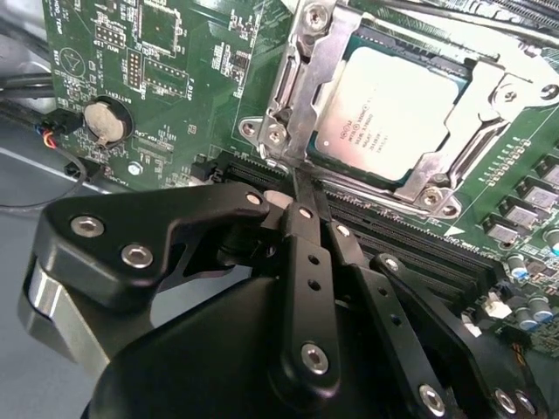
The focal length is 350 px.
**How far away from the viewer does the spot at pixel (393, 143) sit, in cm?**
approx. 13.2 centimetres

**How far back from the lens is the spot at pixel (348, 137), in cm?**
approx. 13.5 centimetres

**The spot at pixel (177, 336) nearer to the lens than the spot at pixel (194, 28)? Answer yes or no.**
yes

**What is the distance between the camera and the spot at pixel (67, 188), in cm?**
approx. 18.4 centimetres

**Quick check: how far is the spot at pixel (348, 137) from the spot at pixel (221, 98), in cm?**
approx. 5.7 centimetres

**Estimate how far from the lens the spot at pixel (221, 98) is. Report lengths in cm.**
approx. 14.7 centimetres

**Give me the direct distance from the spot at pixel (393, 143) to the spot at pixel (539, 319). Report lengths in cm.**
approx. 12.0 centimetres

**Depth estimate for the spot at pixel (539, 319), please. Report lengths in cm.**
approx. 16.7 centimetres

